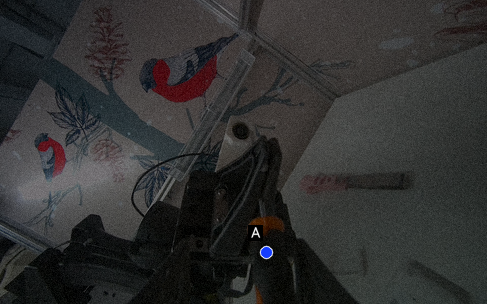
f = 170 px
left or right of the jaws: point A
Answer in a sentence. The side of the gripper that point A is on is the right.
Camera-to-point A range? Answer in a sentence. The estimated depth of point A from the camera is 7.8 centimetres.
